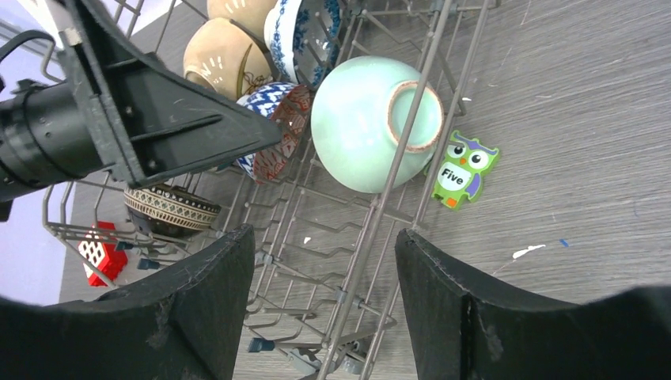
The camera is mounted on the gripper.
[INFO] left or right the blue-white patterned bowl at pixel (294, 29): left
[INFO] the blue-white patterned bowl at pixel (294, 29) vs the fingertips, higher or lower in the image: higher
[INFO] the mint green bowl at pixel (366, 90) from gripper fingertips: 5 inches
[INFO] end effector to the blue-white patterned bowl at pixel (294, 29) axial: 10 inches
